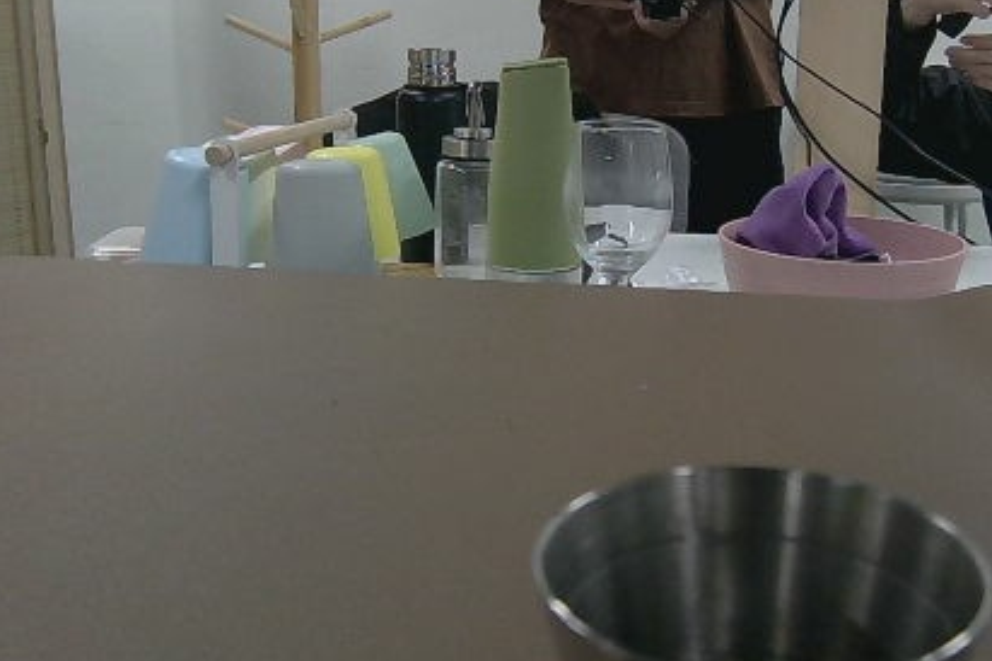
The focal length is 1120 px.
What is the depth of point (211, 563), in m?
0.35
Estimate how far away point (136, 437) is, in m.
0.44
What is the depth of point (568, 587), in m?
0.21
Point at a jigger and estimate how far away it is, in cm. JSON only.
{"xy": [768, 628], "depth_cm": 22.2}
